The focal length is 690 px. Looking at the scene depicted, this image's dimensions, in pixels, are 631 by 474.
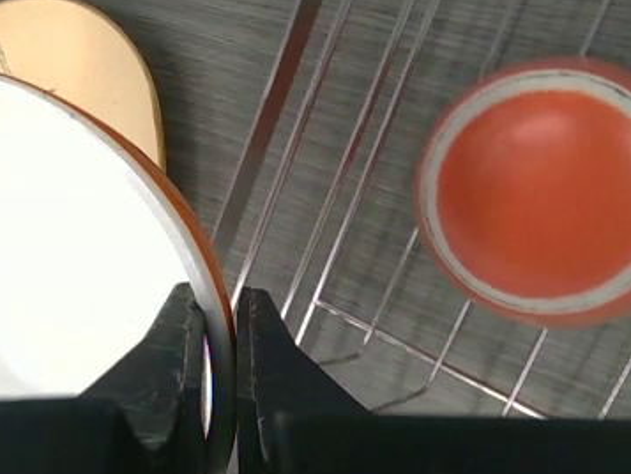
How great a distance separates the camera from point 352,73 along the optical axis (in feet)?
1.033

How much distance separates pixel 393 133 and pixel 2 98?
21.2cm

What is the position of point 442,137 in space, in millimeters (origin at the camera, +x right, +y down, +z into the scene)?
(31, -25, 174)

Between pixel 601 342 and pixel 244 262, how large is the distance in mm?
159

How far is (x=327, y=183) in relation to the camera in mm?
323

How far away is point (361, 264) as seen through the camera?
1.052 ft

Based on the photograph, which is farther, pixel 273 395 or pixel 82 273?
pixel 82 273

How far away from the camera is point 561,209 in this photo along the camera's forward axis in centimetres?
16.6

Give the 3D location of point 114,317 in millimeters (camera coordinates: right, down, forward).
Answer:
(-51, 20, 170)

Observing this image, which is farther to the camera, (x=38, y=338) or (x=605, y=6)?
(x=605, y=6)

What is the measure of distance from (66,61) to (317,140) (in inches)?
5.75

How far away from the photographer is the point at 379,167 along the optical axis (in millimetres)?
314

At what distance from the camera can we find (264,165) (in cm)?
33.4

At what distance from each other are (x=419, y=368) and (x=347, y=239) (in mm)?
66

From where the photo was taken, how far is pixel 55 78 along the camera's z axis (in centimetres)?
36.4

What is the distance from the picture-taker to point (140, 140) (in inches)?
13.34

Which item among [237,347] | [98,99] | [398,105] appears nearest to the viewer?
[237,347]

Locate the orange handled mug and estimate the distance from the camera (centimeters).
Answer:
[557,191], 16.6 centimeters
